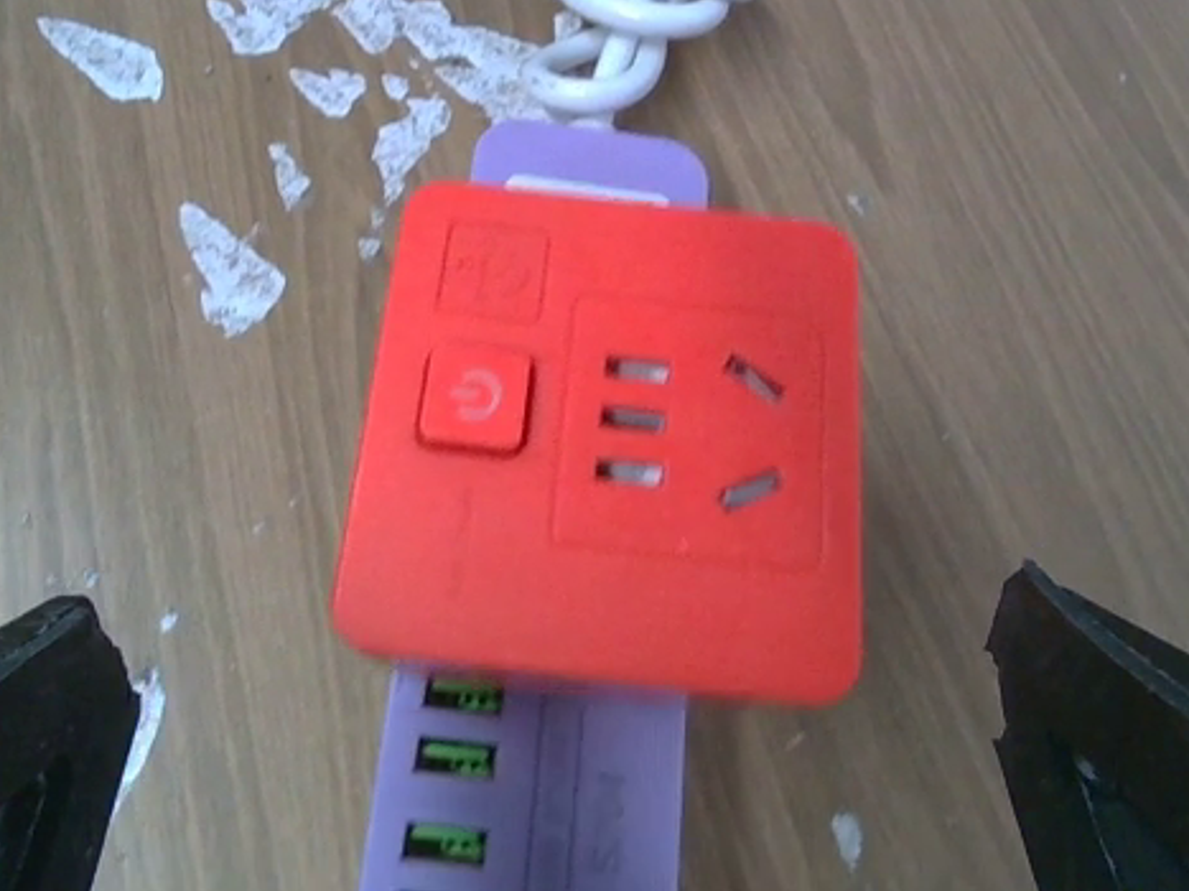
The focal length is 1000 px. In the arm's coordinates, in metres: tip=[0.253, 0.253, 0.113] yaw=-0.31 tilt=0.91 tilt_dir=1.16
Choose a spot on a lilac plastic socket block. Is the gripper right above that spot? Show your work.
Lilac plastic socket block: pixel (528, 798)
Spot straight below the gripper: (548, 662)
Offset right in the image: about 0.003 m
Offset up in the image: about -0.014 m
Image right, in the arm's axes = (cos(yaw), sin(yaw)) = (cos(-0.31), sin(-0.31)) = (0.952, -0.305)
Image up, in the arm's axes = (-sin(yaw), cos(yaw)) = (0.305, 0.952)
Move = offset right * image right + offset up * image up = 0.003 * (0.952, -0.305) + (-0.014) * (0.305, 0.952) = (-0.001, -0.014) m
Goal = tip + move = (0.253, 0.253) + (-0.001, -0.014) = (0.252, 0.239) m
Length of the move = sqrt((-0.001)^2 + (-0.014)^2) = 0.014 m
Lined up (within 0.02 m)? 0.014 < 0.02, so yes
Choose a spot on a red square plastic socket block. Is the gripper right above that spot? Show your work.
Red square plastic socket block: pixel (607, 479)
Spot straight below the gripper: (548, 662)
Offset right in the image: about 0.007 m
Offset up in the image: about 0.020 m
Image right, in the arm's axes = (cos(yaw), sin(yaw)) = (cos(-0.31), sin(-0.31)) = (0.952, -0.305)
Image up, in the arm's axes = (-sin(yaw), cos(yaw)) = (0.305, 0.952)
Move = offset right * image right + offset up * image up = 0.007 * (0.952, -0.305) + 0.020 * (0.305, 0.952) = (0.013, 0.017) m
Goal = tip + move = (0.253, 0.253) + (0.013, 0.017) = (0.266, 0.270) m
Length of the move = sqrt(0.013^2 + 0.017^2) = 0.021 m
Lined up (within 0.02 m)? 0.021 >= 0.02, so no
